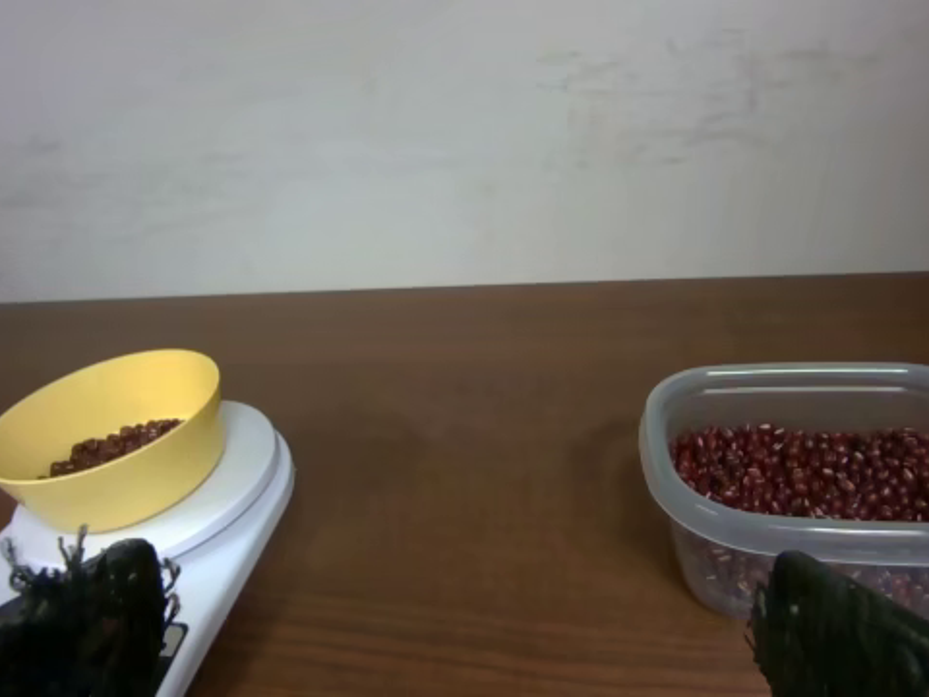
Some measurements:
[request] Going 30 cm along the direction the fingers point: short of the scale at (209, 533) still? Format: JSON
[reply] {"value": false}
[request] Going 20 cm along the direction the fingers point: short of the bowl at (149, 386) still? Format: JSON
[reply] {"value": true}
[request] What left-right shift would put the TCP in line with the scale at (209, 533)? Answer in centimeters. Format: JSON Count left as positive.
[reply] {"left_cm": 13}
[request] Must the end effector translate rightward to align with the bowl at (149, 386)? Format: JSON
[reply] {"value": false}
